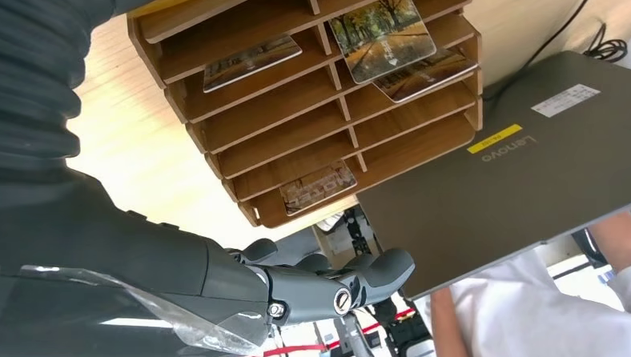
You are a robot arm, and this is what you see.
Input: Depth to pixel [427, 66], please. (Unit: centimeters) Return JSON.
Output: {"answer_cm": 22.7}
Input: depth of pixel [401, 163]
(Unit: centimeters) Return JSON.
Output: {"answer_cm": 29.0}
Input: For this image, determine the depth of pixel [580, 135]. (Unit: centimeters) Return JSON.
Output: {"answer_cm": 37.6}
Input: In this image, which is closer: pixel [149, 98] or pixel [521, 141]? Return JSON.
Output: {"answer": "pixel [149, 98]"}
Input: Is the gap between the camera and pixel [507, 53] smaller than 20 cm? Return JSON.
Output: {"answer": false}
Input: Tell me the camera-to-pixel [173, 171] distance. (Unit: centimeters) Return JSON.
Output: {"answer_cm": 41.2}
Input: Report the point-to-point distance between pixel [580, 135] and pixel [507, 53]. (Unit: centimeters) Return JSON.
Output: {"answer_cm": 15.1}
